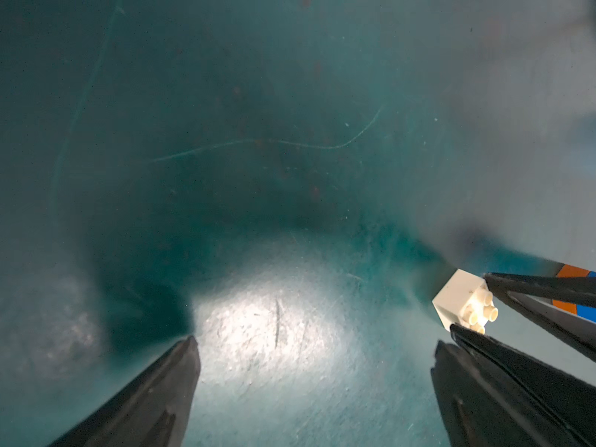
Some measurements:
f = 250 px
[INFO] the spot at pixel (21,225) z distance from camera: 85 mm.
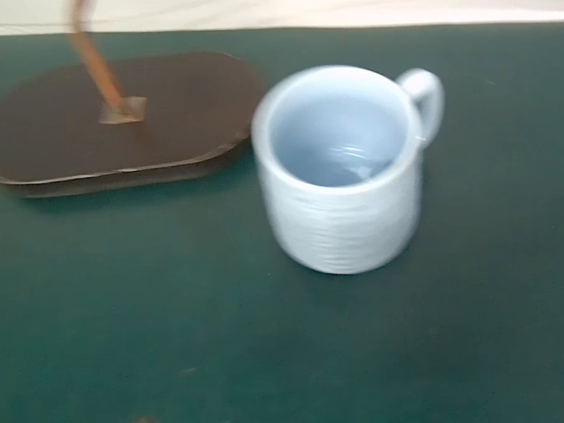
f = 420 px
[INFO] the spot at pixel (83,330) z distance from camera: 298 mm.
